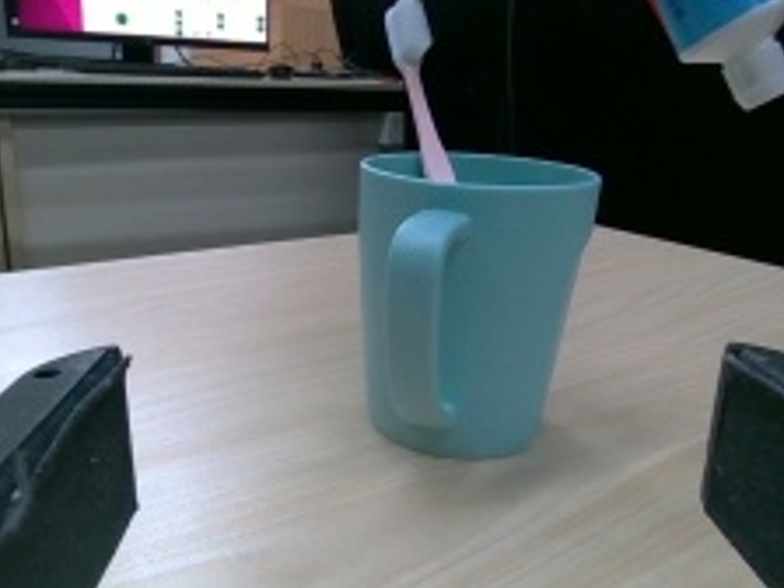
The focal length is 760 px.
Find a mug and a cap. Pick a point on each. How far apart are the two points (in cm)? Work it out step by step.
Mug: pixel (474, 243), depth ≈ 24.1 cm
Cap: pixel (757, 71), depth ≈ 24.0 cm
Difference across the image ≈ 10.5 cm
Depth difference = 24.1 − 24.0 = 0.1 cm
Total distance = √(difference across the image² + depth difference²) = √(10.5² + 0.1²) = 10.5 cm
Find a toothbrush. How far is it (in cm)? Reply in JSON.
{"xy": [411, 40], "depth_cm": 31.1}
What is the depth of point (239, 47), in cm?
179.2
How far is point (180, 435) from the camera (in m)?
0.29
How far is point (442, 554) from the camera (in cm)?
22.4
